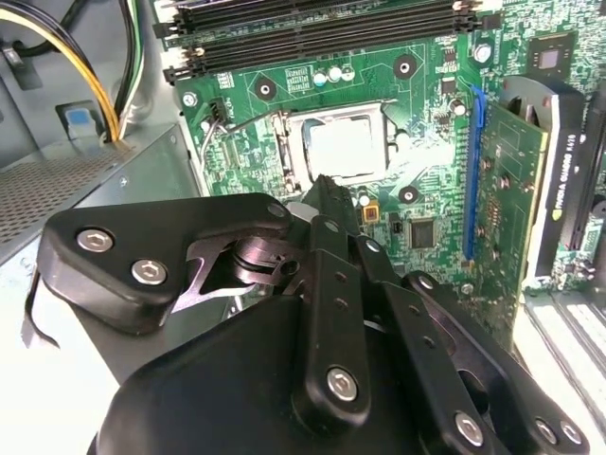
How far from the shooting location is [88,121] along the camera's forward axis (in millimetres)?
232

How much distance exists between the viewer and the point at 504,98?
0.574 feet

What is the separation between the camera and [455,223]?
0.790 feet

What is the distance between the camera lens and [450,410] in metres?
0.068

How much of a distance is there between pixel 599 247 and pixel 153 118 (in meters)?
0.294

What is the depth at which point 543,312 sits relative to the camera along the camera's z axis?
0.250 metres

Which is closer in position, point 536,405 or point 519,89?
point 536,405

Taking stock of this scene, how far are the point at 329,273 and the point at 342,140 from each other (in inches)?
5.30

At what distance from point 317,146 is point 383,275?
119 mm

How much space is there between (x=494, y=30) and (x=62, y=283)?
212 millimetres

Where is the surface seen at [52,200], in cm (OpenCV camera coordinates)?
(-9.7, -1.0, 14.4)

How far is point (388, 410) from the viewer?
7.0 cm

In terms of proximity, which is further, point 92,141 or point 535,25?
point 92,141

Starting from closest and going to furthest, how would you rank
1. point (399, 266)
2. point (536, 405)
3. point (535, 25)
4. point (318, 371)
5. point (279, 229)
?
1. point (318, 371)
2. point (536, 405)
3. point (279, 229)
4. point (535, 25)
5. point (399, 266)

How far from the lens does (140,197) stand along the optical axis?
0.589 ft

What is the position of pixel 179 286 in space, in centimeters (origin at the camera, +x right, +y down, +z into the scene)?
(-2.4, 1.2, 7.4)

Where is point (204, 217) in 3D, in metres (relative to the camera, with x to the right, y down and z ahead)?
(-0.025, -0.002, 0.096)

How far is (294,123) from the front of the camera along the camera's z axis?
0.694ft

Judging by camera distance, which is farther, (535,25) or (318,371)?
(535,25)

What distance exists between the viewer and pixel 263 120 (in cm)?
21.6

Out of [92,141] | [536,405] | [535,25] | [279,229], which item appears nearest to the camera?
[536,405]

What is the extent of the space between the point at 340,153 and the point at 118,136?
12.8cm

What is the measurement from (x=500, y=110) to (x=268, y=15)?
0.120 meters
